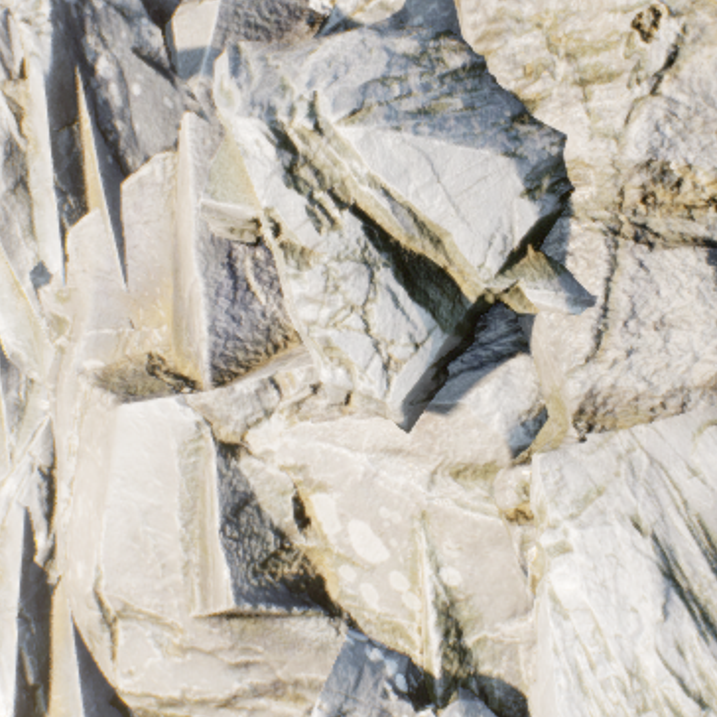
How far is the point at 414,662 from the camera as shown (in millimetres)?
10768

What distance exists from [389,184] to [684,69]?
13.3 feet

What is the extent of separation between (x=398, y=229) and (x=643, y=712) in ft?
22.5

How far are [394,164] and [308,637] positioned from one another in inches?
321

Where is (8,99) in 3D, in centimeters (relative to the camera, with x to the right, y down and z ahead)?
(-721, -545, 1325)

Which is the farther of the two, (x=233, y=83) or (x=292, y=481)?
(x=292, y=481)

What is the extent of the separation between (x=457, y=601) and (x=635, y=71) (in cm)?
817

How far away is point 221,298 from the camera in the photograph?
11472mm

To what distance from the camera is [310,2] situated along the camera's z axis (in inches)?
416

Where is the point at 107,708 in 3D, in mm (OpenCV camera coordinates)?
(-4919, 6859, 13927)

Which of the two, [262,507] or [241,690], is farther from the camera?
[241,690]

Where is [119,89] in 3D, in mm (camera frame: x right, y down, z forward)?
(-4535, -5191, 11990)

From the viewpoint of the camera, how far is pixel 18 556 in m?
15.0

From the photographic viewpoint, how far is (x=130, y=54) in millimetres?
11687

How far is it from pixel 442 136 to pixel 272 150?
2.54 meters

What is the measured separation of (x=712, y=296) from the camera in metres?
7.64

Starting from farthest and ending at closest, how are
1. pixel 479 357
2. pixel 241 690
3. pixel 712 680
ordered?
1. pixel 241 690
2. pixel 479 357
3. pixel 712 680

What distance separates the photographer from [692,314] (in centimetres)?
775

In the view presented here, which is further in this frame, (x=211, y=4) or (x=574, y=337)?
(x=211, y=4)

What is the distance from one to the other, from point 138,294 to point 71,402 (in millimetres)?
2830

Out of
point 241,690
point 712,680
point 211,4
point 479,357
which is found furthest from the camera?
point 241,690

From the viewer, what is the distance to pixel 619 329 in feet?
26.5

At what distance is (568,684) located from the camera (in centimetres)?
850
